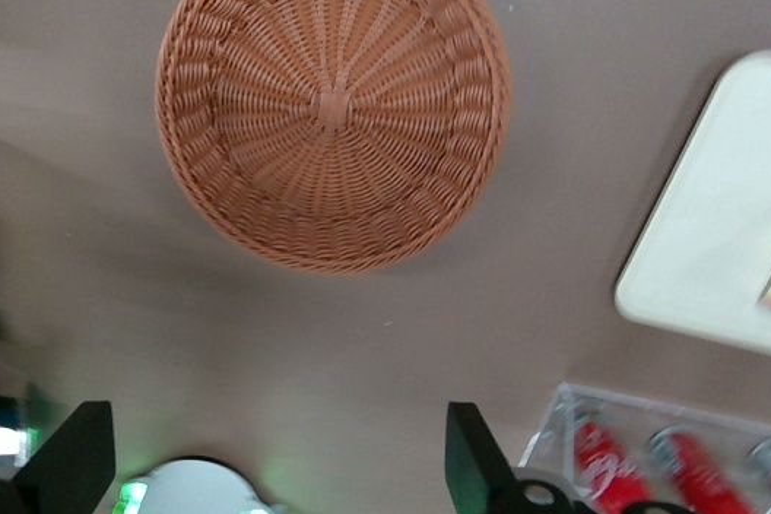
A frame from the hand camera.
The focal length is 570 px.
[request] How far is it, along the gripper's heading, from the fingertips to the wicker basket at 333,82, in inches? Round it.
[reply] The wicker basket at 333,82 is 14 in ahead.
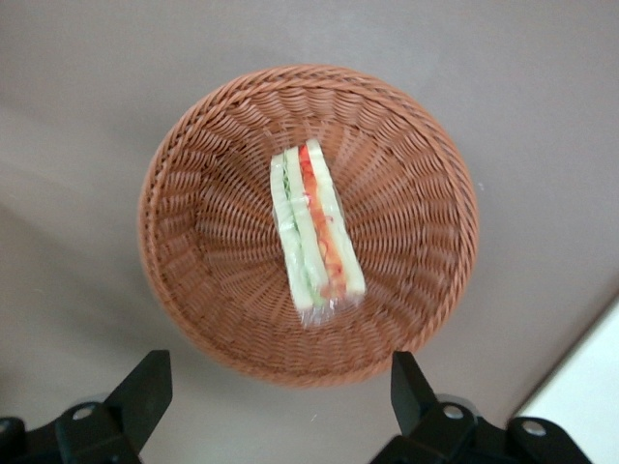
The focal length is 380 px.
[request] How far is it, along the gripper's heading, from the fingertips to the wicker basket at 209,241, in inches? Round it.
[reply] The wicker basket at 209,241 is 9 in ahead.
